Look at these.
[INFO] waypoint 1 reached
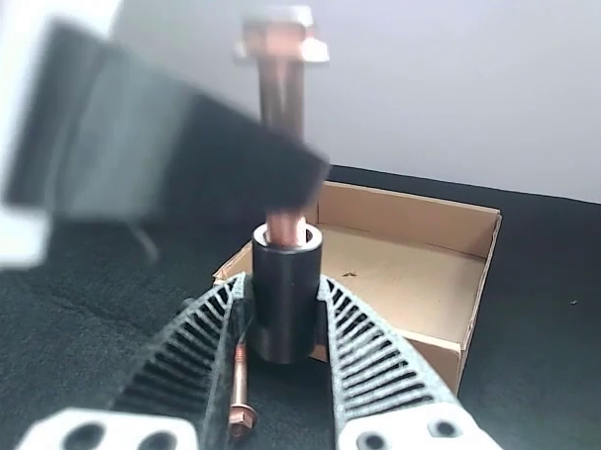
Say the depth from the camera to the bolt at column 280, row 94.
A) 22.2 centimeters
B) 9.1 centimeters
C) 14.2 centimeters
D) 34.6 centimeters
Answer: B) 9.1 centimeters
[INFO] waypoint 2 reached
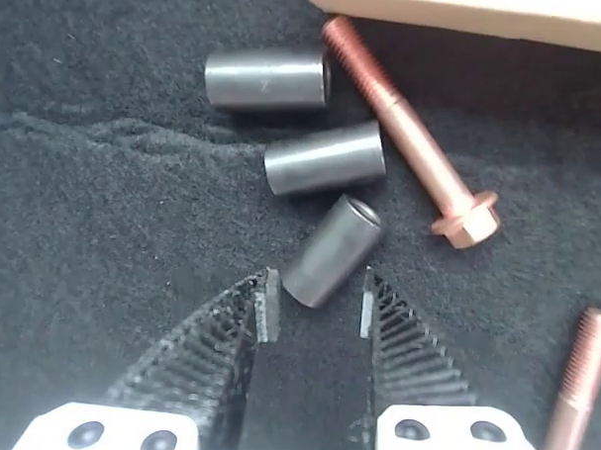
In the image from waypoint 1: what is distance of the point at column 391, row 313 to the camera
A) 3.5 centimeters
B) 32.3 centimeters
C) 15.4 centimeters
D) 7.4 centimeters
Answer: B) 32.3 centimeters
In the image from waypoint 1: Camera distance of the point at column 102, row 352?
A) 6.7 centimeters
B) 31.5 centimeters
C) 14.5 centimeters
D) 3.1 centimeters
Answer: B) 31.5 centimeters
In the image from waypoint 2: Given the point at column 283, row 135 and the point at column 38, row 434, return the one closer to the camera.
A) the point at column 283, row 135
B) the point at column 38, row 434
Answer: B) the point at column 38, row 434
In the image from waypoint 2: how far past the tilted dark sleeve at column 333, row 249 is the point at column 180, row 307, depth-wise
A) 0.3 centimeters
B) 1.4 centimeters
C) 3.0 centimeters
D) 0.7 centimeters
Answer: C) 3.0 centimeters
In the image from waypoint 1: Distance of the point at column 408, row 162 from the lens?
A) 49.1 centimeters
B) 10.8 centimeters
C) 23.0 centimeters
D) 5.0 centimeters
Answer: A) 49.1 centimeters
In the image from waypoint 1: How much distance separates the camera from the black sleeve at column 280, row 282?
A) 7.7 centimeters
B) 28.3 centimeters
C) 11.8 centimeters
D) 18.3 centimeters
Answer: C) 11.8 centimeters
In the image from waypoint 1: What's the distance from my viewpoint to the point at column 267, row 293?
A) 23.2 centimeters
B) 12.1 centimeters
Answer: B) 12.1 centimeters
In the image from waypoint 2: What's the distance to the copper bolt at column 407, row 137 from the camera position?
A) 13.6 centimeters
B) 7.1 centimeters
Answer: A) 13.6 centimeters
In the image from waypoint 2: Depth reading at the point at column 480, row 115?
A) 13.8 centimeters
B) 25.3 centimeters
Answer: A) 13.8 centimeters
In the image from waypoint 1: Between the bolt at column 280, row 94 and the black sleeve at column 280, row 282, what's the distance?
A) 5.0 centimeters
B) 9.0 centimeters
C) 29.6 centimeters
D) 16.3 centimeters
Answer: A) 5.0 centimeters
